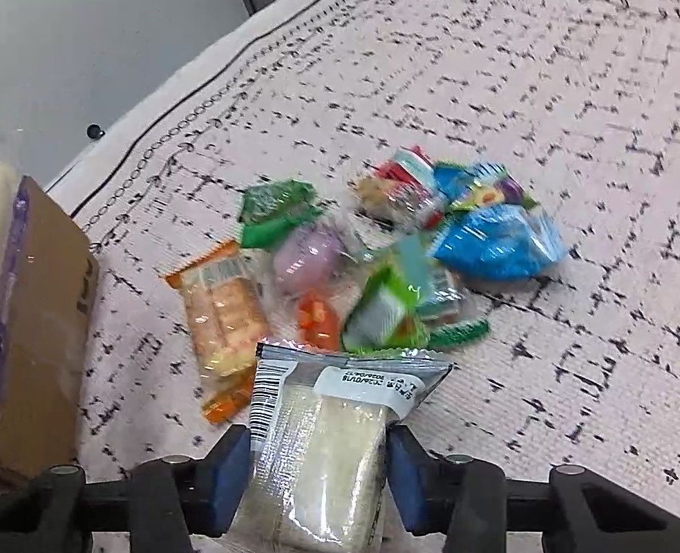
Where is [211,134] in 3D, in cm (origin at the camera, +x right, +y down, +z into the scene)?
(-10.6, -12.0, 41.1)

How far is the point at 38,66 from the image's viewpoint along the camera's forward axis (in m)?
1.104

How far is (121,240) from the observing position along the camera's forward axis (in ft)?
1.201

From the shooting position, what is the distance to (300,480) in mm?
123

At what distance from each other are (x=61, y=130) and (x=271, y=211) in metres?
1.246

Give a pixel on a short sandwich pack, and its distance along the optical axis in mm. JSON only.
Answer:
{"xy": [326, 451], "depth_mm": 126}

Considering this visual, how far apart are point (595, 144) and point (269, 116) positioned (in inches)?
9.64

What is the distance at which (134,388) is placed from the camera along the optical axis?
0.886 ft

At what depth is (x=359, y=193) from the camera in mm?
295

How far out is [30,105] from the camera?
113.2 cm

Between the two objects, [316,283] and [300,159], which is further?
[300,159]

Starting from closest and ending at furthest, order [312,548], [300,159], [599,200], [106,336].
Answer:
[312,548] < [599,200] < [106,336] < [300,159]

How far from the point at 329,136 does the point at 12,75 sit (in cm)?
116.8

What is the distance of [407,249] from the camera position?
0.801 feet

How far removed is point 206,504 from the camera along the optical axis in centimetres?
8.4

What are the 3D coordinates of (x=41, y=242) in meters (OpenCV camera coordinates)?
(-0.183, -0.023, 0.281)

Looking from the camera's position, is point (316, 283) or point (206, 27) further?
point (206, 27)

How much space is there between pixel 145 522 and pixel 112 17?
4.885 feet
